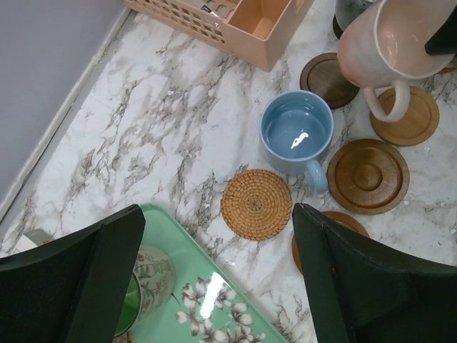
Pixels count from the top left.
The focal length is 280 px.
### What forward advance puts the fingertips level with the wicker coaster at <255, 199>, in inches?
6.4 in

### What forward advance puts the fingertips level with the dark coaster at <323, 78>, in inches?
12.0 in

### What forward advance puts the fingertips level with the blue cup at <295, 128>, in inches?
9.6 in

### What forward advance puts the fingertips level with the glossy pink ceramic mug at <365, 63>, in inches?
7.3 in

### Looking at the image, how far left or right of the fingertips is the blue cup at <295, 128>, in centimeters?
10.8 cm right

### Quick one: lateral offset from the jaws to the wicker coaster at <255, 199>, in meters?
0.046 m right

